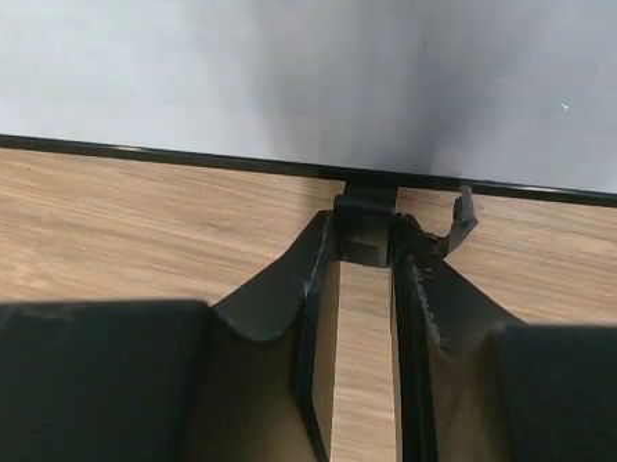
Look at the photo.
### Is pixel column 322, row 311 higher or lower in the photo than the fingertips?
lower

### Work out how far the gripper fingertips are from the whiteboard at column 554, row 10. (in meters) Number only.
0.085

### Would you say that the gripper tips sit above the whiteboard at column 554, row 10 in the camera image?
no

